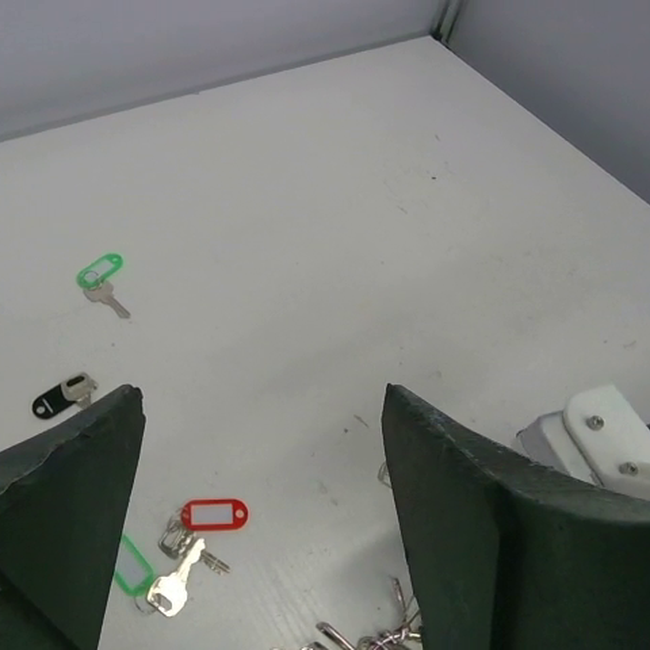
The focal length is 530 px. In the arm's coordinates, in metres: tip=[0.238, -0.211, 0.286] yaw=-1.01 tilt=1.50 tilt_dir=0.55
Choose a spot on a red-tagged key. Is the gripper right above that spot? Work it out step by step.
Red-tagged key: pixel (202, 513)
Spot straight below the gripper: (221, 579)
Gap right in the picture: about -0.016 m
Gap up in the picture: about 0.043 m
Picture right, in the arm's axes = (cos(yaw), sin(yaw)) = (cos(-1.01), sin(-1.01)) = (0.532, -0.847)
Picture up, in the arm's axes = (-sin(yaw), cos(yaw)) = (0.847, 0.532)
Move = gap right * picture right + gap up * picture up = -0.016 * (0.532, -0.847) + 0.043 * (0.847, 0.532) = (0.028, 0.036) m
Goal = tip + move = (0.238, -0.211) + (0.028, 0.036) = (0.266, -0.175) m
Length of the move = sqrt(0.028^2 + 0.036^2) = 0.046 m
Lined up (within 0.02 m)? 0.046 >= 0.02, so no
